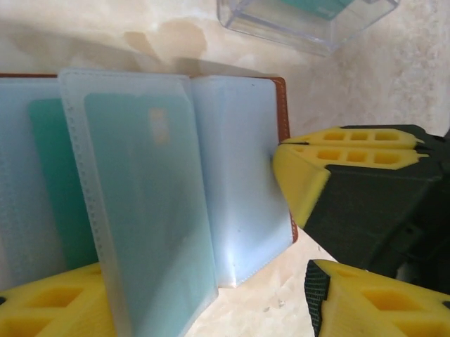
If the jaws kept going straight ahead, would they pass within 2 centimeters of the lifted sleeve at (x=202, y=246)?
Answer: yes
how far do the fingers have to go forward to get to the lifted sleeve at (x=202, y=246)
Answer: The lifted sleeve at (x=202, y=246) lies ahead of the gripper tips, along the gripper axis, by 1.4 centimeters.
